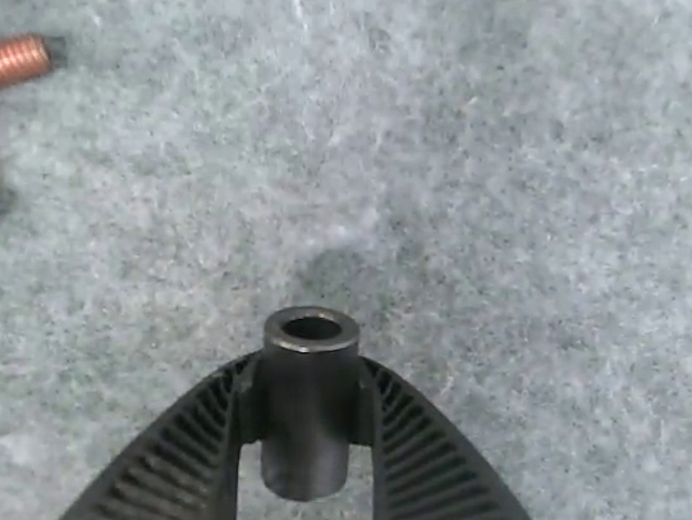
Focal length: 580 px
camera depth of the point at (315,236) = 14.7 centimetres
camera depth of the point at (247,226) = 14.5 centimetres
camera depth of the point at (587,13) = 16.2 centimetres
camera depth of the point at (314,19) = 15.1 centimetres
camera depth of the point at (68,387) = 13.5 centimetres
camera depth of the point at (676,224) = 16.3 centimetres
